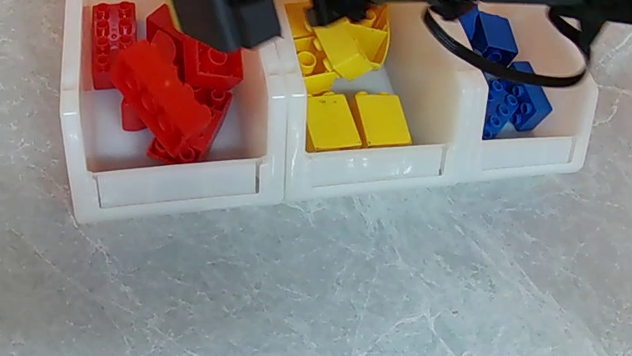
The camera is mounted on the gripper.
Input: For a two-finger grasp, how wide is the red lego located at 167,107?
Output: approx. 34 mm
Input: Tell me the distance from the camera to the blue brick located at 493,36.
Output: approx. 413 mm
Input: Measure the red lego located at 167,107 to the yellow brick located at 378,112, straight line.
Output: approx. 135 mm
